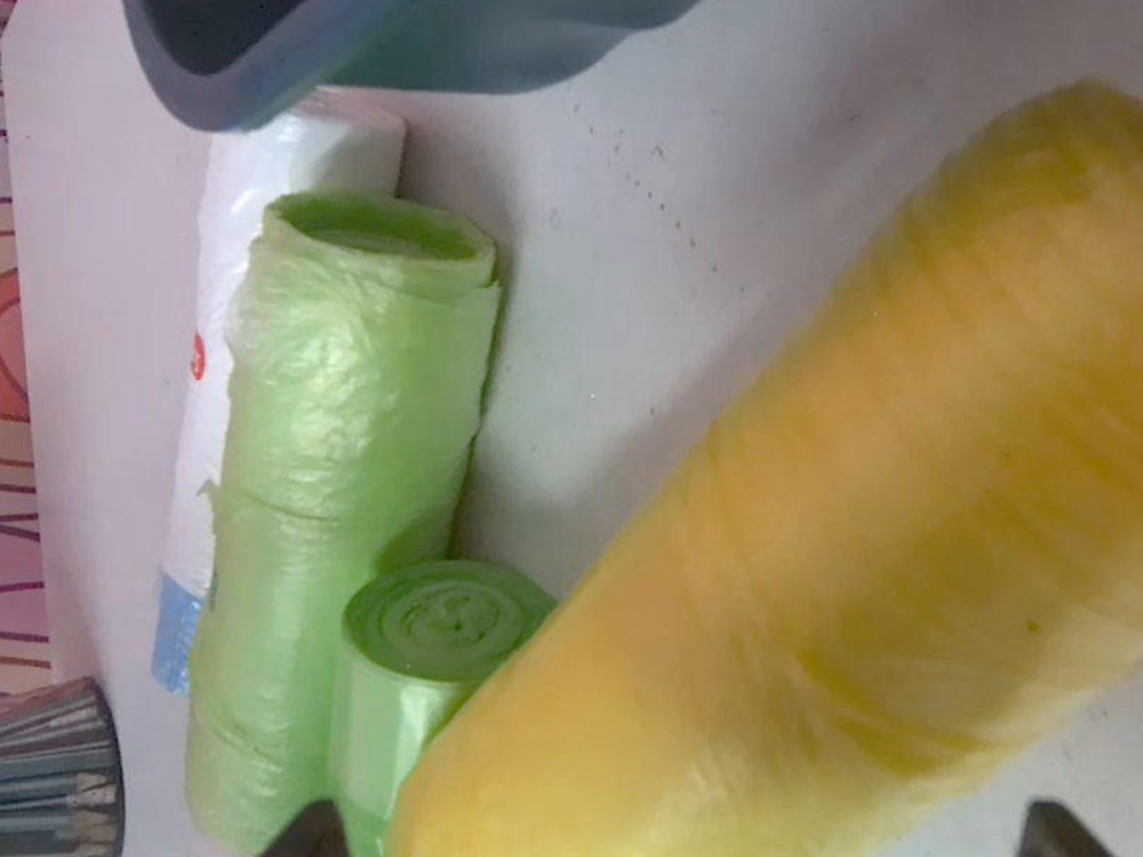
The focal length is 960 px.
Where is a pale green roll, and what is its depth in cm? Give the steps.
Position in the image: (371, 290)
Endpoints: (216, 508), (445, 549)
Apparent size = √((445 - 216)² + (549 - 508)²) = 233 px
Actual size ≈ 4.9 cm
Depth = focal length × actual size / apparent size = 960 × 4.9 / 233 = 20.2 cm
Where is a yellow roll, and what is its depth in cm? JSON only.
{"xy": [1071, 407], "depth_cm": 8.6}
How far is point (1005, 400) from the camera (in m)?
0.089
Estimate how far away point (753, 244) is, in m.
0.165
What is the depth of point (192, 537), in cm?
24.4
